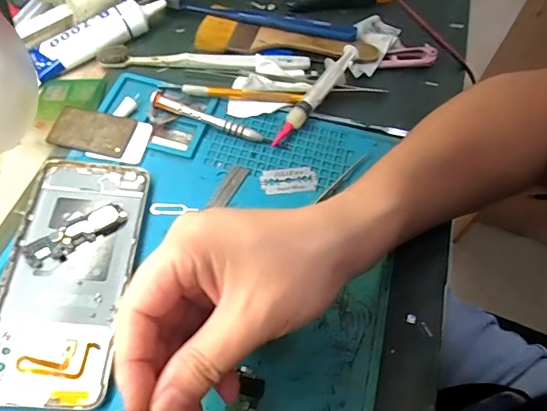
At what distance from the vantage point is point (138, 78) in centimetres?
36.8

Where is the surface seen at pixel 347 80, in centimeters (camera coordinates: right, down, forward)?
(6.3, -10.7, 37.5)

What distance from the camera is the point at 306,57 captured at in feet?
1.298

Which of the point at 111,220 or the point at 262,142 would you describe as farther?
the point at 262,142

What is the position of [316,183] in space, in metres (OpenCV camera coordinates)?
(0.032, -0.017, 0.328)

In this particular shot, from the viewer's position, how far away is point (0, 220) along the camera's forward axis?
0.298 m

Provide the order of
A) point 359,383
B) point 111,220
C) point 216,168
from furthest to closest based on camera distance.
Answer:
point 216,168
point 111,220
point 359,383

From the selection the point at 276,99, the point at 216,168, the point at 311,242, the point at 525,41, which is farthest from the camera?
the point at 525,41

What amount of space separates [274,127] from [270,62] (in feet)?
0.215

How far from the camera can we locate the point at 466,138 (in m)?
0.266

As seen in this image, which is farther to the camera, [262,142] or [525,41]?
[525,41]

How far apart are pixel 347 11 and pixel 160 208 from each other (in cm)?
28.4

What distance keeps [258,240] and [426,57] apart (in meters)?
0.293

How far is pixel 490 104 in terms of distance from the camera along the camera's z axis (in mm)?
302

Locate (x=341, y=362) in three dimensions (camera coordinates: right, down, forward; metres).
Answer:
(0.040, 0.094, 0.261)

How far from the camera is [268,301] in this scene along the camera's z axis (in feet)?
0.615

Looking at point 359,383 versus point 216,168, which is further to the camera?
point 216,168

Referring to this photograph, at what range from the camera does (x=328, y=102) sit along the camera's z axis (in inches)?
14.53

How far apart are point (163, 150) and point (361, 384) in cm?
21.4

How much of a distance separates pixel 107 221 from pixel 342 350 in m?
0.175

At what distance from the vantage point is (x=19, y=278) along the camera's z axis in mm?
267

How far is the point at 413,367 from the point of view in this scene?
26.4 centimetres

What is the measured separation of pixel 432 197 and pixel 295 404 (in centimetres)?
14.0
